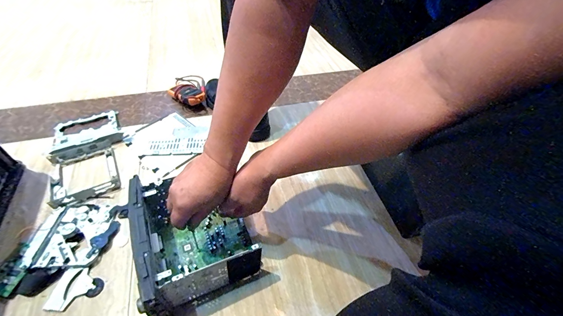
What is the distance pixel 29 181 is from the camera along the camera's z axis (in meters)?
0.595

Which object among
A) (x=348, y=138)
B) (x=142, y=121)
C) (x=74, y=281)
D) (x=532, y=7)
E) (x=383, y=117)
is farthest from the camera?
(x=142, y=121)

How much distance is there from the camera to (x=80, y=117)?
733 mm

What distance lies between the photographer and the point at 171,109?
30.80 inches

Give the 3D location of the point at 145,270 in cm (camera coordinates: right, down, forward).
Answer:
(-18.2, 15.0, 35.3)

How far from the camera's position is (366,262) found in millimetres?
504

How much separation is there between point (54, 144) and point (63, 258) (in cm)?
32.4

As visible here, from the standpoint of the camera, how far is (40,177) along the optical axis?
610 millimetres

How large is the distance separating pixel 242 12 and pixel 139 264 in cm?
34.9

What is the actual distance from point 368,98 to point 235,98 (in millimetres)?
169

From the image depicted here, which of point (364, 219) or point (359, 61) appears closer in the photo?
point (359, 61)

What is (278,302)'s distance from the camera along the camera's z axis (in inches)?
17.79

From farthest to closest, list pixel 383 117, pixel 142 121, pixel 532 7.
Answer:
1. pixel 142 121
2. pixel 383 117
3. pixel 532 7

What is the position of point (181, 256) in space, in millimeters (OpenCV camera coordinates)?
(-180, 178, 477)

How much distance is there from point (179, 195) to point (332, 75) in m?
0.746

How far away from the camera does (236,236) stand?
1.672 ft

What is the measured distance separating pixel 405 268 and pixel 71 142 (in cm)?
79.4

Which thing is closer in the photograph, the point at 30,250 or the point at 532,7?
the point at 532,7

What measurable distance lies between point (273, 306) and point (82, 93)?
1.083 meters

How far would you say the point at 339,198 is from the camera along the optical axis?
1.962 feet

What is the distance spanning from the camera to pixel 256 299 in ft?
1.486

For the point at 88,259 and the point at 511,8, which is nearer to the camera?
the point at 511,8

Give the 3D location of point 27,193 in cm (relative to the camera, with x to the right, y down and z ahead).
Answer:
(-55.5, 7.7, 57.9)
